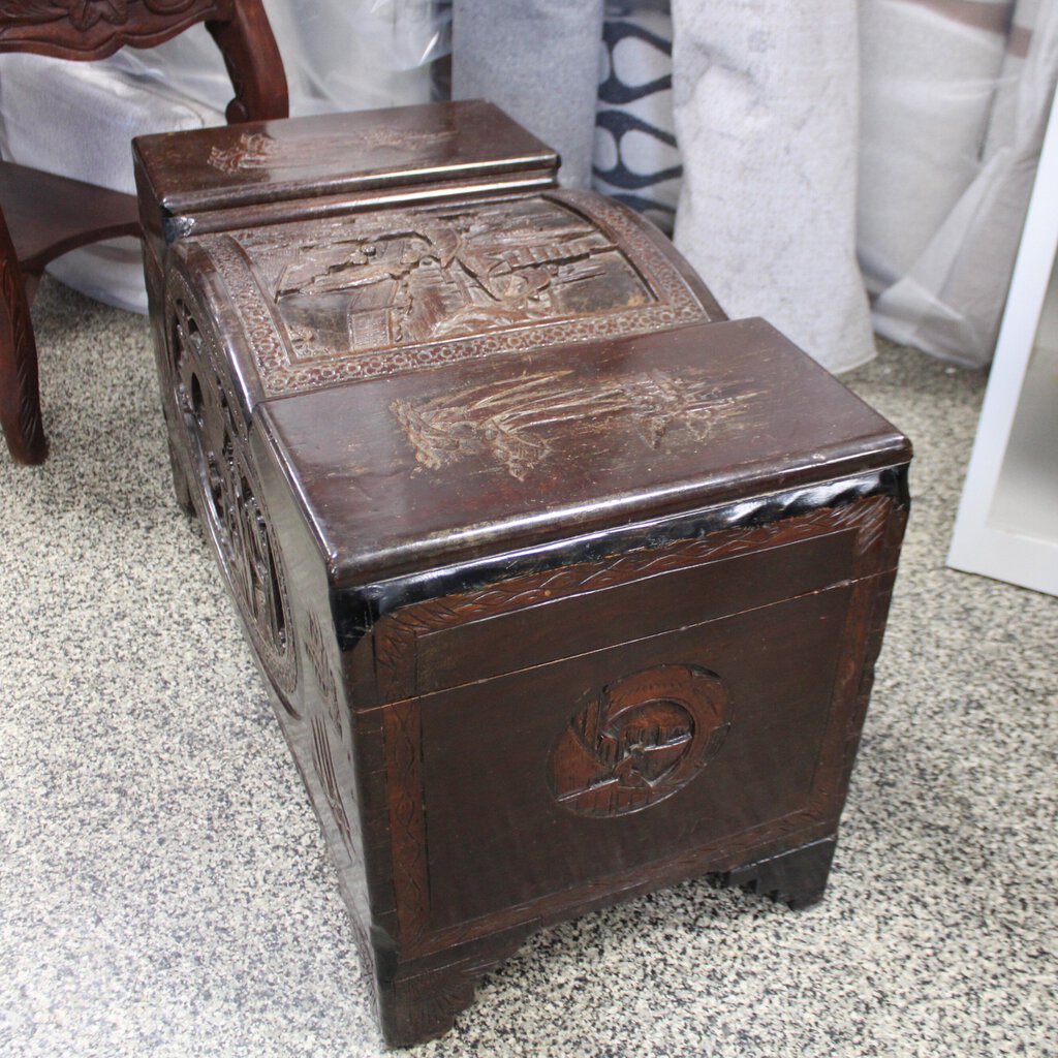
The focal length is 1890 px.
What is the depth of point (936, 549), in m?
2.260
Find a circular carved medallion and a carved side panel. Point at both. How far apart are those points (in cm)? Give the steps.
Circular carved medallion: at (640, 741), depth ≈ 156.2 cm
Carved side panel: at (229, 488), depth ≈ 181.7 cm
Gap across the image ≈ 43.6 cm
Depth gap = 181.7 - 156.2 = 25.5 cm
Total distance = √(gap across the image² + depth gap²) = √(43.6² + 25.5²) = 50.5 cm
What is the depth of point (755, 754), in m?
1.618
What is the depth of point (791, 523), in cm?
148.9
